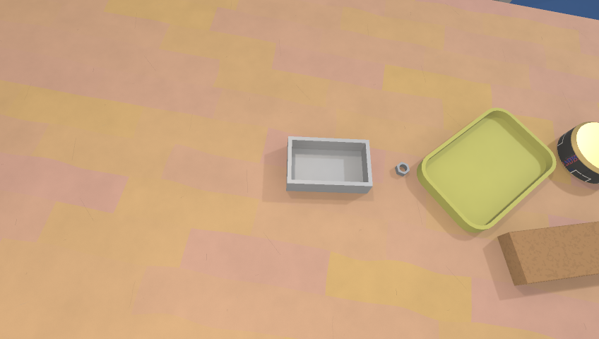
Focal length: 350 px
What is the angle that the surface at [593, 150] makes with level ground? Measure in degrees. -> 0
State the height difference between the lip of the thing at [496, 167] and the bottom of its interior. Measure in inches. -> 0.5
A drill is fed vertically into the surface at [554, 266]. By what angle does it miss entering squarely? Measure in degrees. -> 0
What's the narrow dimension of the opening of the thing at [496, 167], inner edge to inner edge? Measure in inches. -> 4.3
